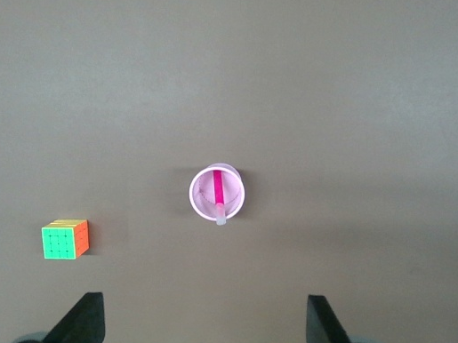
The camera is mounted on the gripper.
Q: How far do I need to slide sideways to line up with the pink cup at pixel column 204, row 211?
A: left by 30 mm
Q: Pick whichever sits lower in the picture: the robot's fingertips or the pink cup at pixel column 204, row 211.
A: the robot's fingertips
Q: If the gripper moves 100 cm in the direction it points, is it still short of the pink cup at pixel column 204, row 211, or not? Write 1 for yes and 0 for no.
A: 0
